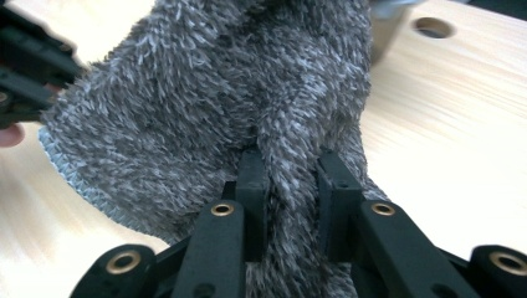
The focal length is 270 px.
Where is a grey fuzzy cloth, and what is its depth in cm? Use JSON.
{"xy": [205, 93], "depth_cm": 9.3}
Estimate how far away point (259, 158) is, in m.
0.092
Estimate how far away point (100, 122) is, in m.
0.089
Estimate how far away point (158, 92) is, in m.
0.091
